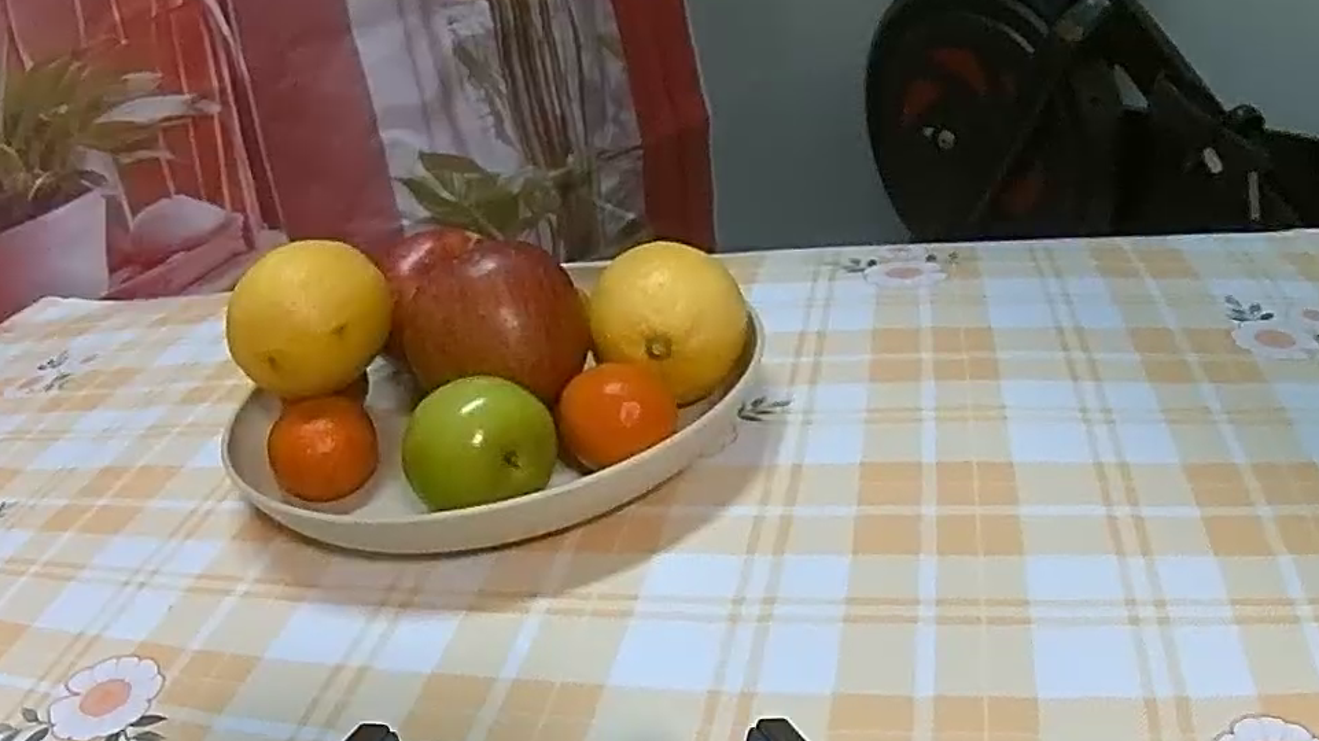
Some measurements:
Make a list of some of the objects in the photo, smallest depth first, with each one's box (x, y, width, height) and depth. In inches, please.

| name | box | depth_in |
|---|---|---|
| white plate | [222, 310, 540, 246] | 11.6 |
| green apple | [401, 376, 158, 134] | 11.7 |
| orange fruit | [557, 362, 120, 109] | 12.4 |
| red apple | [399, 240, 191, 163] | 12.9 |
| yellow lemon | [590, 242, 159, 161] | 13.0 |
| yellow lemon | [225, 240, 166, 159] | 13.1 |
| orange fruit | [266, 395, 113, 109] | 13.4 |
| red apple | [379, 225, 101, 135] | 15.2 |

